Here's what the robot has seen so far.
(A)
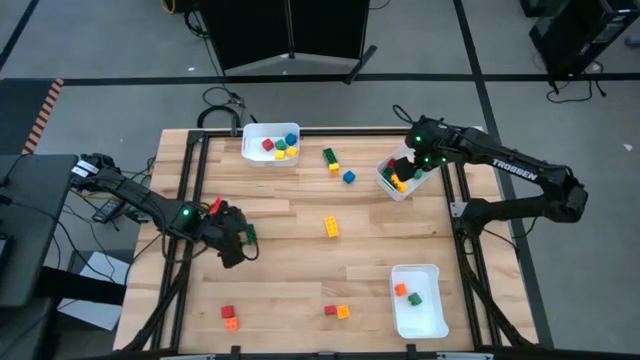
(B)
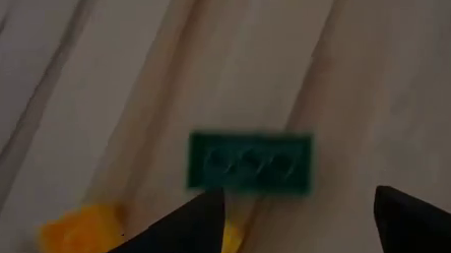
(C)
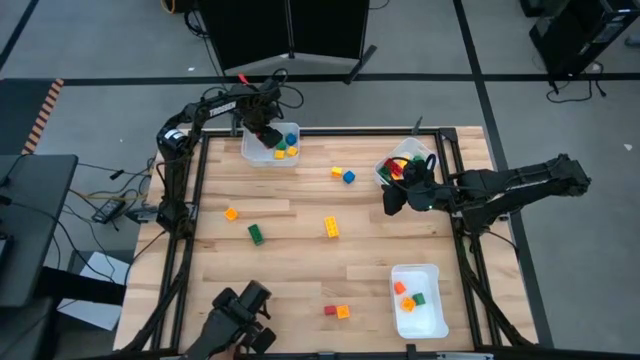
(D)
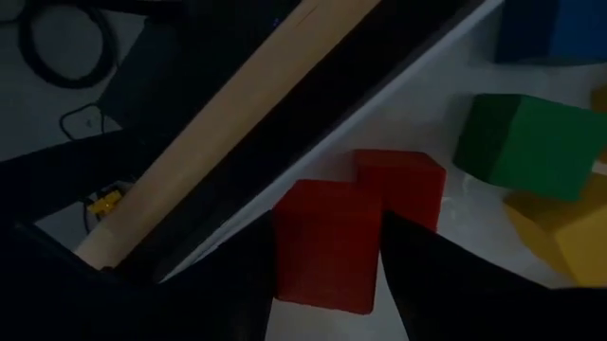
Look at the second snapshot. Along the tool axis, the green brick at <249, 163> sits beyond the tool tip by 59 mm.
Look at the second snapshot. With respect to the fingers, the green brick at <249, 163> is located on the left.
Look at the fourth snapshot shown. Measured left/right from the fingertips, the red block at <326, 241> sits 4 mm to the left.
